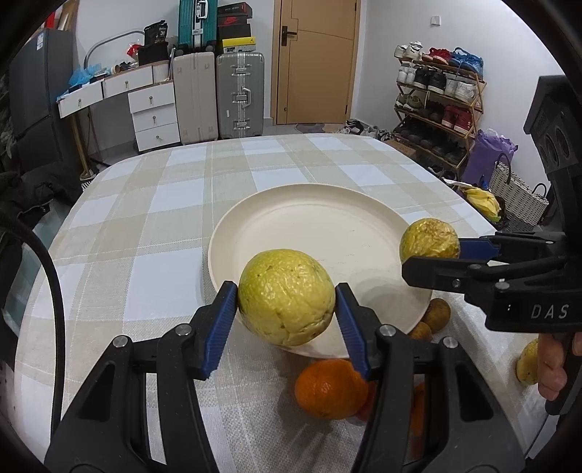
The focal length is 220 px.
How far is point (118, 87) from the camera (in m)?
1.16
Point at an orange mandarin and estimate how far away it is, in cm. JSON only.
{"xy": [327, 391], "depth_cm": 10.5}
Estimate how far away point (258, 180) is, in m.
0.37
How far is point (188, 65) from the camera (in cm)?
127.5
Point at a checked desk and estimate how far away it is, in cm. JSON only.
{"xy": [145, 218], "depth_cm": 28.1}
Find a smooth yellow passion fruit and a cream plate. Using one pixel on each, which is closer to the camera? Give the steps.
Smooth yellow passion fruit: pixel (286, 297), depth ≈ 9.8 cm
Cream plate: pixel (254, 218), depth ≈ 27.1 cm
Compare the depths: 9.8 < 27.1
Closer: smooth yellow passion fruit
